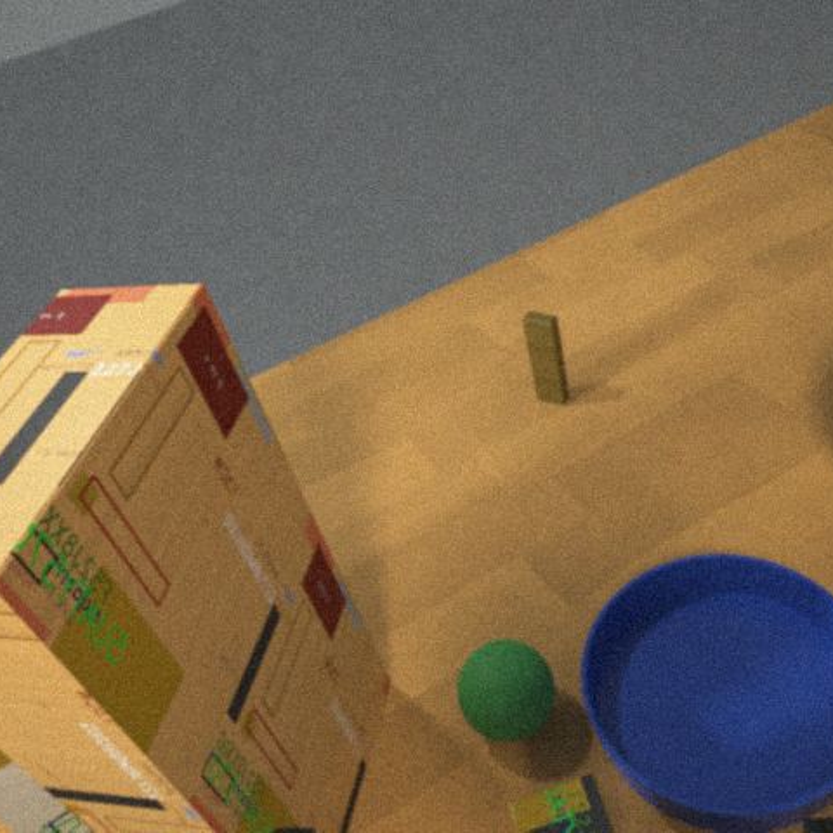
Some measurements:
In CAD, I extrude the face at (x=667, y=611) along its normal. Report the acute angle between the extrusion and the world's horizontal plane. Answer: 89°
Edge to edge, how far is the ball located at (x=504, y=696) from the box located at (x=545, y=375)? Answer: 7.3 inches
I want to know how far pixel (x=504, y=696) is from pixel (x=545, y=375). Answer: 8.8 inches
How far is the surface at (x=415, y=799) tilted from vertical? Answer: 90°
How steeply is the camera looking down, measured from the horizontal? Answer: 40°
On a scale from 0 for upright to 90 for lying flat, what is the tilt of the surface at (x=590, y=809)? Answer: 90°
